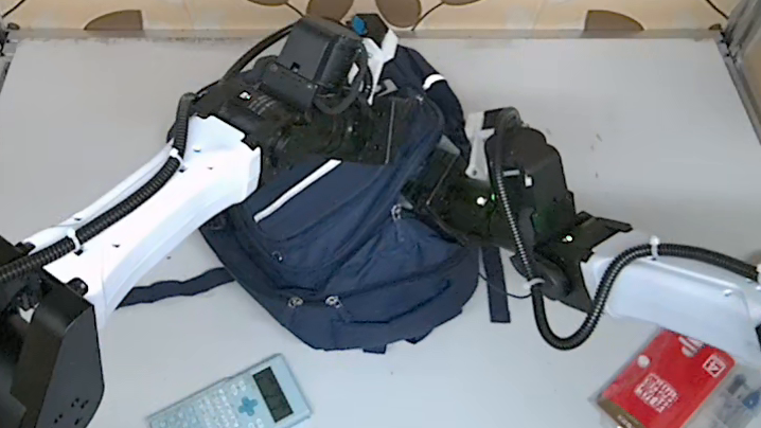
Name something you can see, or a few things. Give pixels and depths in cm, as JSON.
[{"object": "red book", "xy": [667, 382], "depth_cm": 86.6}]
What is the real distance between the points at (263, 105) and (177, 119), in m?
0.07
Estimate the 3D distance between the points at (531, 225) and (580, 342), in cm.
11.9
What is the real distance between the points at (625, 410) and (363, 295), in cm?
31.7
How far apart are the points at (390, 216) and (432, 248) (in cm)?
7.4
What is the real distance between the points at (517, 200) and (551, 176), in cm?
3.9
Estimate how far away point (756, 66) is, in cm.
124.2
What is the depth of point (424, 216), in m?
0.82
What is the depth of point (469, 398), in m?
0.86
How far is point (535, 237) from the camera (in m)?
0.70
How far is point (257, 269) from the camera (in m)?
0.92
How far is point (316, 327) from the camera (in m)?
0.86
